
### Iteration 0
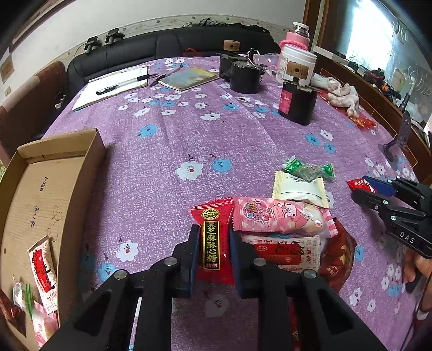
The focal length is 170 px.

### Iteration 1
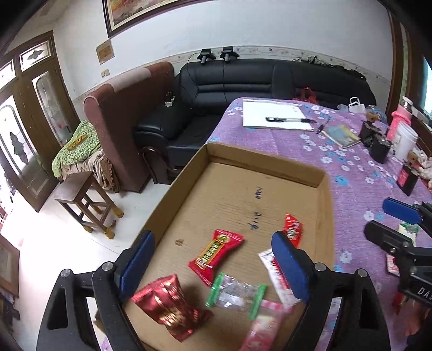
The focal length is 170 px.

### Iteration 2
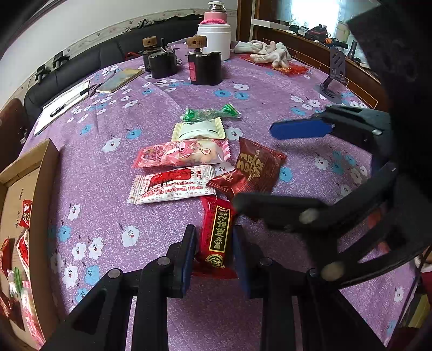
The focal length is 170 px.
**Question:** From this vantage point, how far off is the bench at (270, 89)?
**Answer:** About 25.5 cm.

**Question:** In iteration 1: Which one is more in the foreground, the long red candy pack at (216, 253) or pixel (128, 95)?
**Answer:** It looks like the long red candy pack at (216, 253) is nearer.

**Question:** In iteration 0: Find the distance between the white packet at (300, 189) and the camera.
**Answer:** About 14.0 cm.

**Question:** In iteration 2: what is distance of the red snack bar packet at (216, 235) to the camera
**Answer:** The red snack bar packet at (216, 235) sits about 11.0 cm away.

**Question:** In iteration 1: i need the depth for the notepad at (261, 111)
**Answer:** The depth is 43.2 cm.

